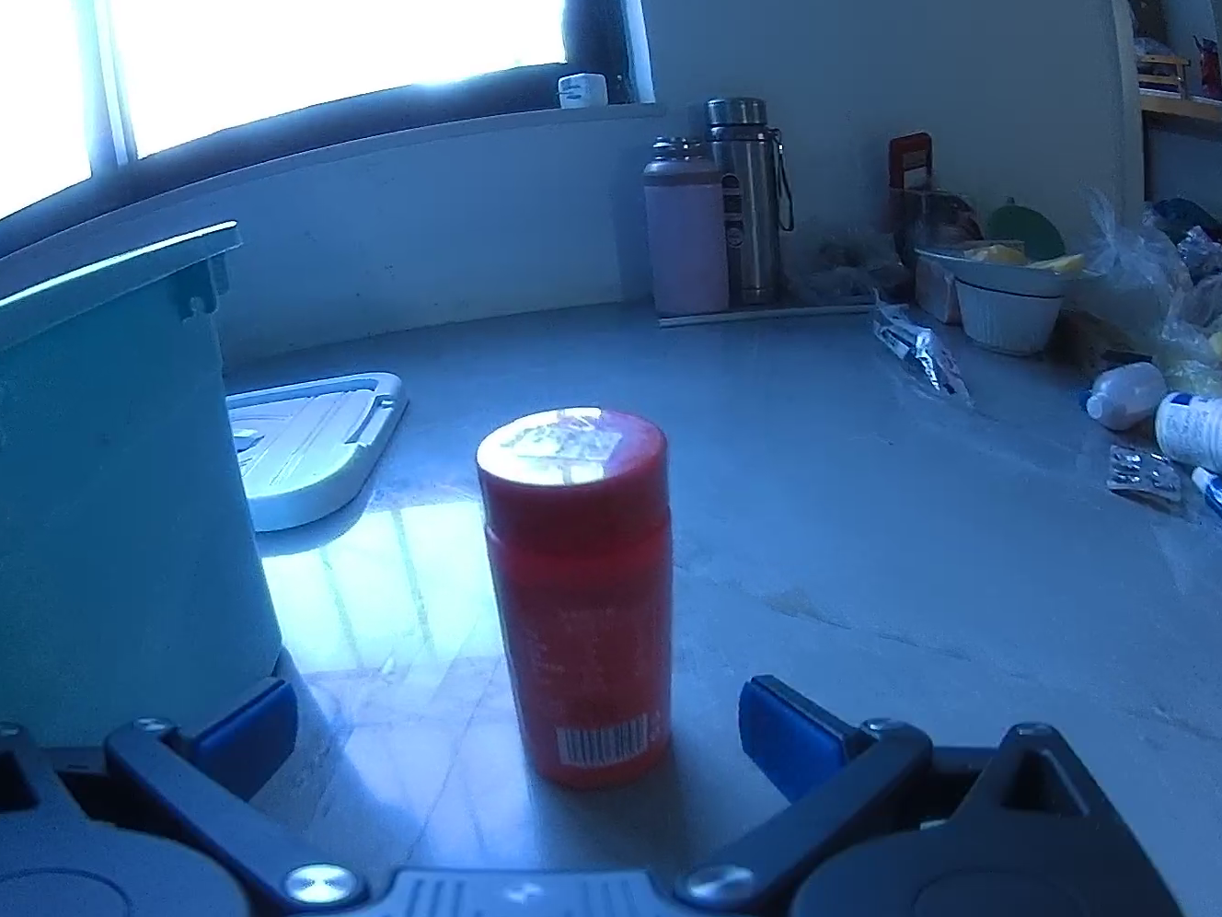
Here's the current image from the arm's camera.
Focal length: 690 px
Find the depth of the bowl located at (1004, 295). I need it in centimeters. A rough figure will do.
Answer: Approximately 47 cm.
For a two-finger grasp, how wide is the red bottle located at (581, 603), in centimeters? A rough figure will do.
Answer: roughly 5 cm
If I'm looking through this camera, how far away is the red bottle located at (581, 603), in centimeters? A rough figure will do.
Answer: About 17 cm from the camera.
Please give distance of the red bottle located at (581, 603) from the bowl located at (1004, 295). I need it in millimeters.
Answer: Somewhere around 553 mm.
